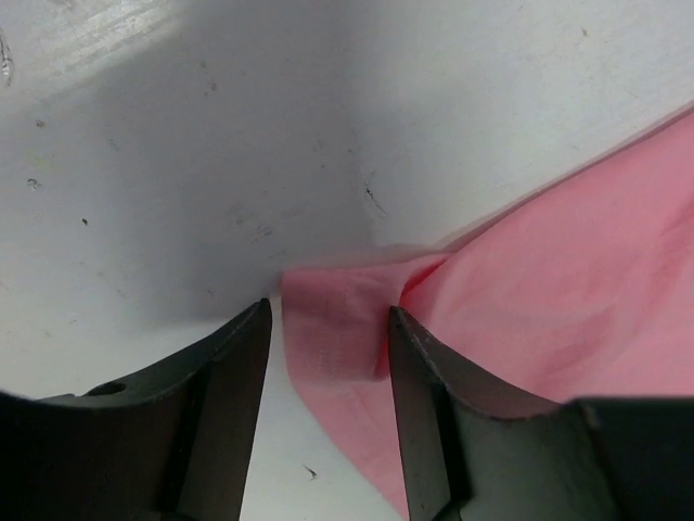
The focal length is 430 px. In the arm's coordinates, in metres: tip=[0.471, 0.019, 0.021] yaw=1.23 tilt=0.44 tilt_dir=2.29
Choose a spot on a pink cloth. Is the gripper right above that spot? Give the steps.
Pink cloth: pixel (569, 299)
Spot straight below the gripper: (324, 300)
Offset right in the image ~ 0.110 m
Offset up in the image ~ -0.017 m
Image right, in the arm's axes = (cos(yaw), sin(yaw)) = (cos(1.23), sin(1.23)) = (0.334, 0.942)
Image up, in the arm's axes = (-sin(yaw), cos(yaw)) = (-0.942, 0.334)
Move = offset right * image right + offset up * image up = 0.110 * (0.334, 0.942) + (-0.017) * (-0.942, 0.334) = (0.053, 0.098) m
New position = tip + move = (0.471, 0.019) + (0.053, 0.098) = (0.524, 0.117) m
Length of the move = sqrt(0.053**2 + 0.098**2) = 0.111 m
Lined up (within 0.02 m)? 0.111 >= 0.02, so no
